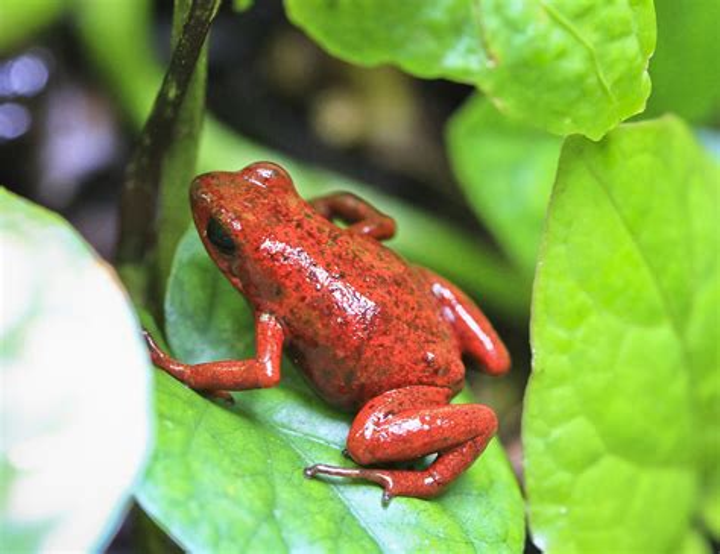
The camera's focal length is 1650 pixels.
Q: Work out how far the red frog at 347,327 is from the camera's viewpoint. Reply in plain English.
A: Approximately 92mm.
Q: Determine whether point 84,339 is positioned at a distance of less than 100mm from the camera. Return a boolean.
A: True
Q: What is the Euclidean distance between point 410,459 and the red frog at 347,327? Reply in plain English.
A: Around 8mm.
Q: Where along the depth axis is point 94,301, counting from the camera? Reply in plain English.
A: Maybe 73mm.
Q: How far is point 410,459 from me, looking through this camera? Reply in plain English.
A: Roughly 91mm.
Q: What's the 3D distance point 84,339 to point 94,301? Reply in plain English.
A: Close to 2mm.
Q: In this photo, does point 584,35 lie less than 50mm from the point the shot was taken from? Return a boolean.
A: False
